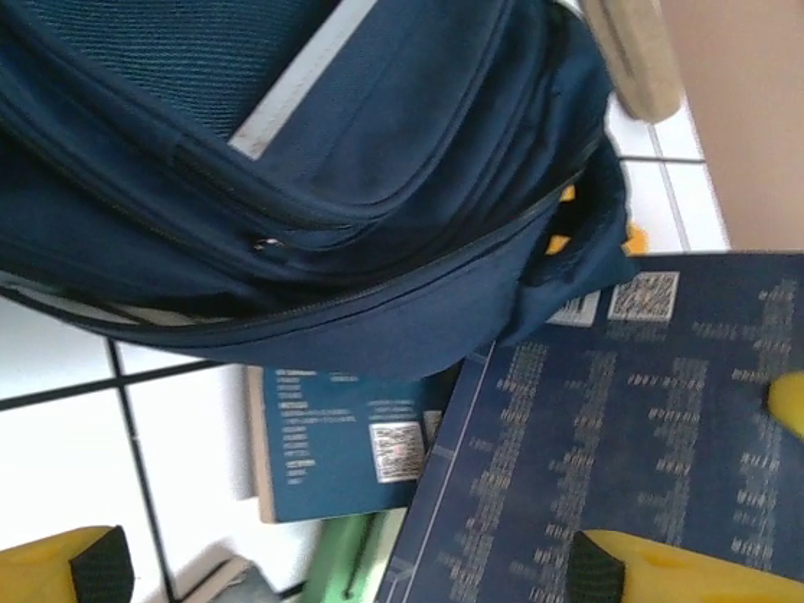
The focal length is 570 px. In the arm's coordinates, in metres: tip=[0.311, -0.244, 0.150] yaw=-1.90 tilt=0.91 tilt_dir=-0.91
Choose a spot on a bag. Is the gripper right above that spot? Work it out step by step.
Bag: pixel (280, 183)
Where the gripper would land: (124, 528)
Gap right in the image ≈ 0.011 m
Gap up in the image ≈ 0.098 m
Image right, in the arm's axes = (cos(yaw), sin(yaw)) = (cos(-1.90), sin(-1.90)) = (-0.323, -0.946)
Image up, in the arm's axes = (-sin(yaw), cos(yaw)) = (0.946, -0.323)
Move = gap right × image right + gap up × image up = 0.011 × (-0.323, -0.946) + 0.098 × (0.946, -0.323) = (0.089, -0.042) m
New position = tip + move = (0.311, -0.244) + (0.089, -0.042) = (0.400, -0.286) m
Distance to move = √(0.089² + (-0.042)²) = 0.098 m
Lined up (within 0.02 m)? 0.098 ≥ 0.02, so no
